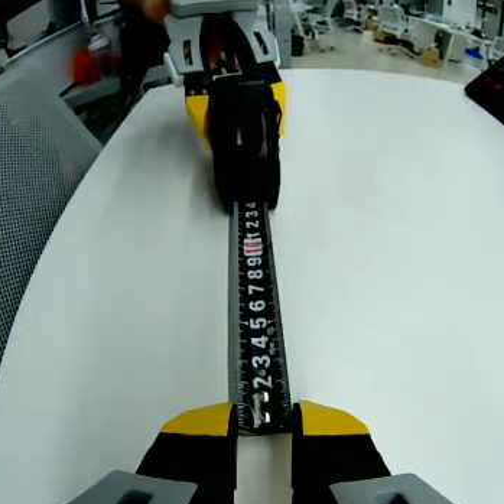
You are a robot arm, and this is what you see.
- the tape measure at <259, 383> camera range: 0.120 m
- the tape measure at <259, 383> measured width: 0.023 m
